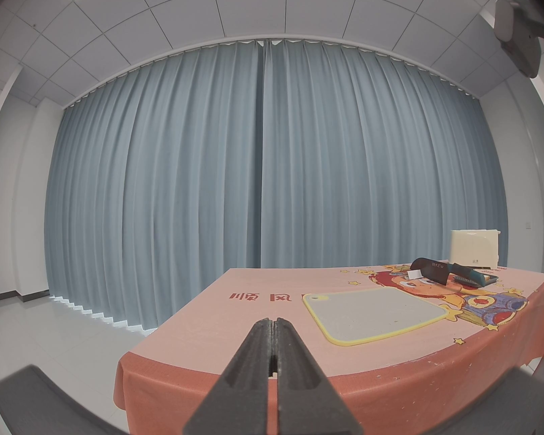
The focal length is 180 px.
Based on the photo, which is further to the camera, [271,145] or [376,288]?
[271,145]

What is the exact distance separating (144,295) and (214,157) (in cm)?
126.7

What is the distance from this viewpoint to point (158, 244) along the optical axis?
121.2 centimetres

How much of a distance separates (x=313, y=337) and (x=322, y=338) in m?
0.012

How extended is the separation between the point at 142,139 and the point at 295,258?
164.2 centimetres

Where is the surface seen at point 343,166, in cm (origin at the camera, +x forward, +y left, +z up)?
(122.8, -52.7, 38.0)

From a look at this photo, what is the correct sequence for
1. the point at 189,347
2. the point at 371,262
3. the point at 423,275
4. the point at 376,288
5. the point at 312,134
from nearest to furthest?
the point at 189,347
the point at 376,288
the point at 423,275
the point at 371,262
the point at 312,134

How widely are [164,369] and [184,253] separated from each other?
1227mm

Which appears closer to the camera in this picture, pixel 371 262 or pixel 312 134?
pixel 371 262

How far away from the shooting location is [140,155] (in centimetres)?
126.0

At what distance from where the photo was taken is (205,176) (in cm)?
123.9

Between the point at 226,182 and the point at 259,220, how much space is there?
35.9cm

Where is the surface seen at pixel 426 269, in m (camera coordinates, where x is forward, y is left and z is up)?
(0.425, -0.487, -0.153)

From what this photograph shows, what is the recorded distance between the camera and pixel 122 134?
1.302m

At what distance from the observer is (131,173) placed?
1.257 metres

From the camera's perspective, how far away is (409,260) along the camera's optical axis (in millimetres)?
1168

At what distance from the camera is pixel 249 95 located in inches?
50.65

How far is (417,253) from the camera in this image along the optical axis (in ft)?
3.832

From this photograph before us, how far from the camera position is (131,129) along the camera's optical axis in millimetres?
1286

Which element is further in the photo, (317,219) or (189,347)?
(317,219)

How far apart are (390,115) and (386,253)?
1.186 meters

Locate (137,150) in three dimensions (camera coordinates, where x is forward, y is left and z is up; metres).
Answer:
(1.276, 1.196, 0.629)

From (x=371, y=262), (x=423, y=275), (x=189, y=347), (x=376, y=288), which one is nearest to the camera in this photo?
(x=189, y=347)
